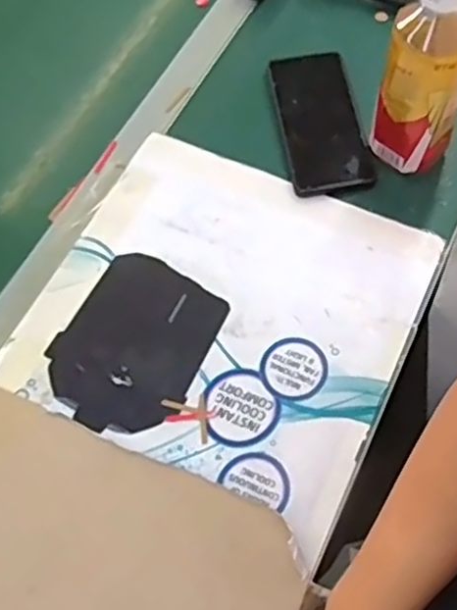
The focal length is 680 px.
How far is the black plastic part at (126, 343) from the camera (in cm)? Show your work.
Edge pixels: (180, 273), (83, 425)
Real size across the view: about 15.2 cm
Size in the image = sqrt((180 - 83)^2 + (425 - 273)^2) = 180 px
Depth = focal length * real size / size in the image = 680 * 15.2 / 180 = 57.4 cm
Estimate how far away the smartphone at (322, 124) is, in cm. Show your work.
Edge pixels: (305, 55), (336, 191)
Real size across the view: about 13.6 cm
Size in the image = sqrt((336 - 305)^2 + (191 - 55)^2) = 139 px
Depth = focal length * real size / size in the image = 680 * 13.6 / 139 = 66.5 cm
